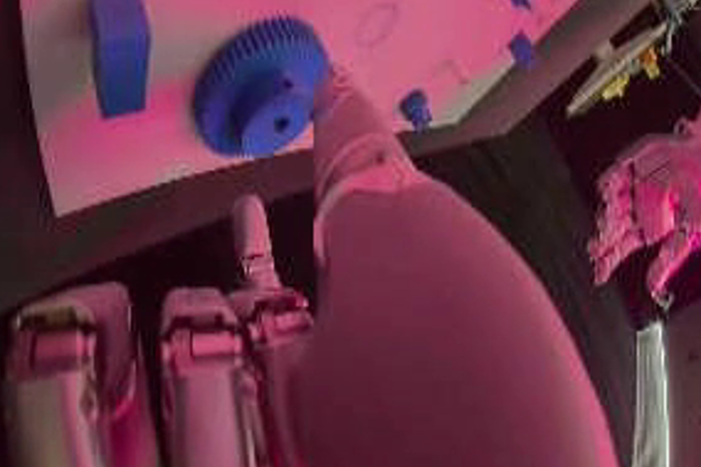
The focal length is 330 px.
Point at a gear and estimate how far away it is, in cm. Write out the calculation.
Location: (262, 82)
Opposite edges: (206, 145), (316, 35)
Size in the image = sqrt((316 - 206)^2 + (145 - 35)^2) = 156 px
Actual size ≈ 5.9 cm
Distance from the camera = focal length * actual size / size in the image = 330 * 5.9 / 156 = 12.5 cm
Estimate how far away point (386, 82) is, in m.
0.21
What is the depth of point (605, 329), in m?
1.52
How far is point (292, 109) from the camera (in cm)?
13.4
